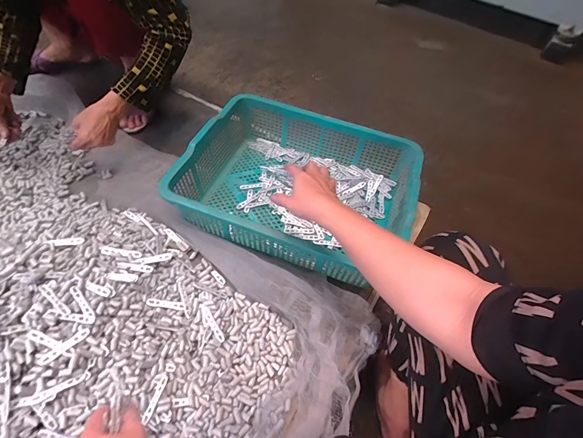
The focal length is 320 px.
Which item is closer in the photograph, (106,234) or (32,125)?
(106,234)

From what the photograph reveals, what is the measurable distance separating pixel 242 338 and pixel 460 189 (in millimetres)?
1039

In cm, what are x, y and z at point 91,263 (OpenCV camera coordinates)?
(-35.5, 7.8, 56.0)

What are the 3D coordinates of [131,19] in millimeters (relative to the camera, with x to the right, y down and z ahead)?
(-322, -401, 637)

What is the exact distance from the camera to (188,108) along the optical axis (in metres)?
0.971

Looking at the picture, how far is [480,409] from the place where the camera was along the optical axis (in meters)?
0.364

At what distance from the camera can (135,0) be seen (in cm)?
60.8

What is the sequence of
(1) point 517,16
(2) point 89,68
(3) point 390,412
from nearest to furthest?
(3) point 390,412, (2) point 89,68, (1) point 517,16

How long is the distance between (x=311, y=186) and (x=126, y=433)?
0.365 meters

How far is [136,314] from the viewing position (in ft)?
1.752

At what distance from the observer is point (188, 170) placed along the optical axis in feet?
2.211

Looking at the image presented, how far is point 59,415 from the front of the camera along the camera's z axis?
456 millimetres

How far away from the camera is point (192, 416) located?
486mm

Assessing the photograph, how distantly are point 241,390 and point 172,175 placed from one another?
16.23 inches

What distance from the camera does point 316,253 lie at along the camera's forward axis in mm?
547

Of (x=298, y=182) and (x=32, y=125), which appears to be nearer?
(x=298, y=182)

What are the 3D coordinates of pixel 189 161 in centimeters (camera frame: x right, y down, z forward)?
(-21.7, -12.2, 67.3)

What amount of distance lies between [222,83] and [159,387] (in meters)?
1.136

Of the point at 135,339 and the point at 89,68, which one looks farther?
the point at 89,68

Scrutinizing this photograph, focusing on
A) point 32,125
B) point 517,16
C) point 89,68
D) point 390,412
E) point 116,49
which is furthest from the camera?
point 517,16

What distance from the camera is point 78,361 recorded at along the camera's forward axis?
0.469 metres

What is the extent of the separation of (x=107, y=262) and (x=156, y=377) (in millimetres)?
219

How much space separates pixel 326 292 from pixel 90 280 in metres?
0.412
